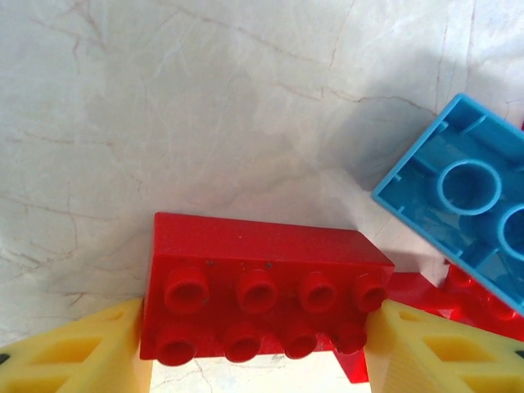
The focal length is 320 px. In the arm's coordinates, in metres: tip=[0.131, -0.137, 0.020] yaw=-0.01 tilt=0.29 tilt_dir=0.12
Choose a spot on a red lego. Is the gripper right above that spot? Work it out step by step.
Red lego: at (262, 274)
Going straight down, the gripper lands at: (260, 319)
Error right in the image ≈ -0.003 m
Error up in the image ≈ 0.024 m
Image right, in the arm's axes = (cos(yaw), sin(yaw)) = (cos(-0.01), sin(-0.01)) = (1.000, -0.010)
Image up, in the arm's axes = (-sin(yaw), cos(yaw)) = (0.010, 1.000)
Move = error right × image right + error up × image up = -0.003 × (1.000, -0.010) + 0.024 × (0.010, 1.000) = (-0.003, 0.024) m
Target = tip + move = (0.131, -0.137) + (-0.003, 0.024) = (0.128, -0.113) m
Length of the move = √((-0.003)² + 0.024²) = 0.024 m
Lined up (within 0.02 m)? 0.024 ≥ 0.02, so no
